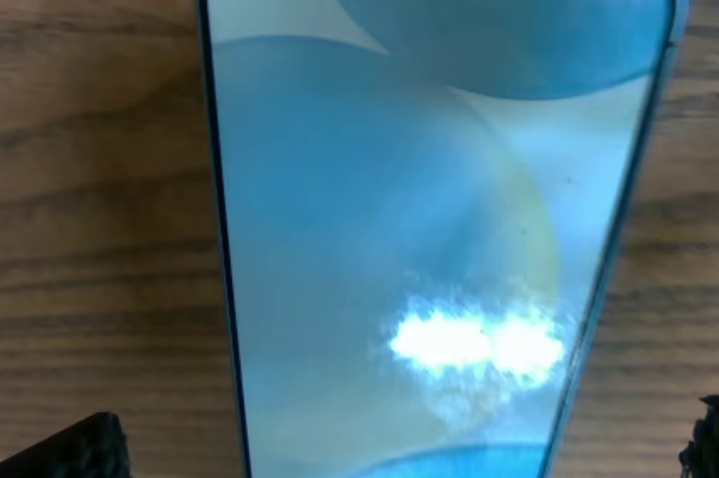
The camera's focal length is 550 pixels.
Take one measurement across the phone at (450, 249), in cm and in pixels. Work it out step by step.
Physical size: about 7.6 cm
Edge pixels: (221, 249), (613, 249)
Apparent size = 613 - 221 = 392 px
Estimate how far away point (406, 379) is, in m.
0.120
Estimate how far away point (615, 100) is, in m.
0.089
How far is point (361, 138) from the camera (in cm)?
9.5
